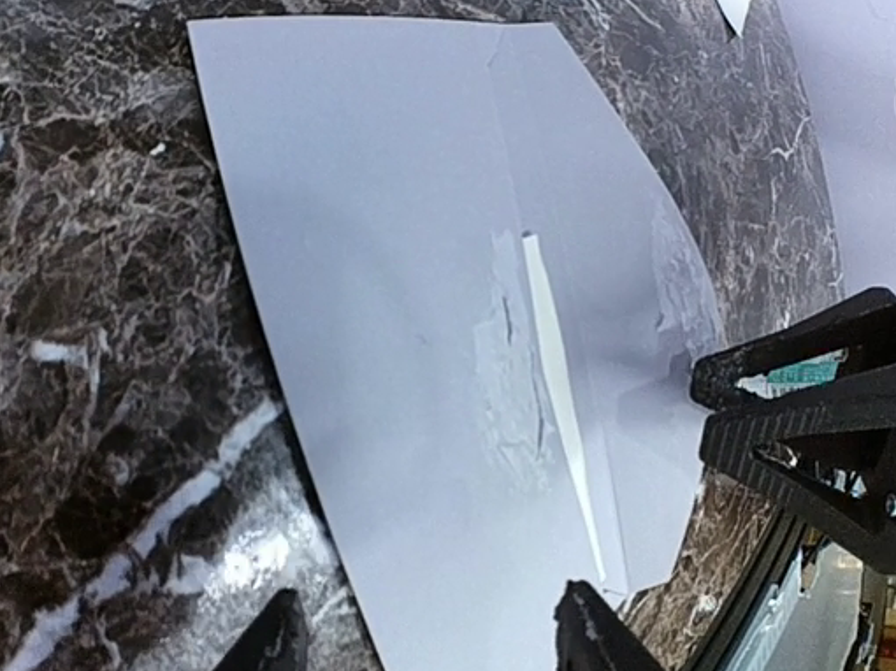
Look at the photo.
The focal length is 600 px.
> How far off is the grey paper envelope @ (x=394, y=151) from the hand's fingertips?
I'd put it at 11.0 cm.
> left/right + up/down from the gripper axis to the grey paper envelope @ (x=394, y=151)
Shift 1.0 cm to the left and 5.8 cm up.
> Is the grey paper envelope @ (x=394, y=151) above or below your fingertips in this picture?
In the picture, the grey paper envelope @ (x=394, y=151) is above the fingertips.
